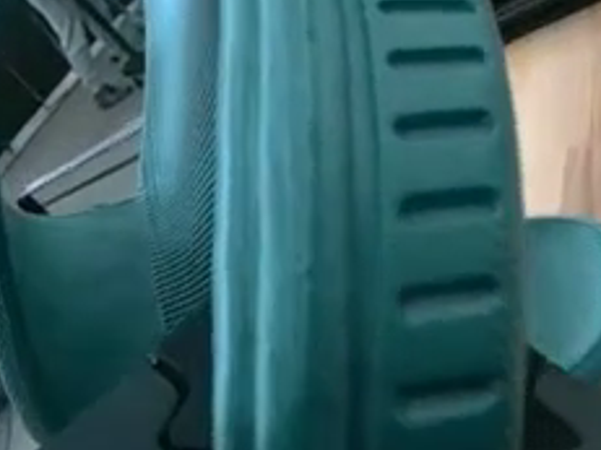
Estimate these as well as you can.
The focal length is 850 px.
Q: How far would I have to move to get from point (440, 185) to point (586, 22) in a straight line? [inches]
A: 21.6 in
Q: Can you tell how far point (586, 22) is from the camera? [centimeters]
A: 56.5 cm
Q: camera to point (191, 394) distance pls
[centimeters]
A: 6.9 cm
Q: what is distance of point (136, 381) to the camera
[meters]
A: 0.071 m
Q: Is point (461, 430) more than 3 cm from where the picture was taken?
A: Yes
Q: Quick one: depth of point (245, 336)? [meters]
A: 0.062 m
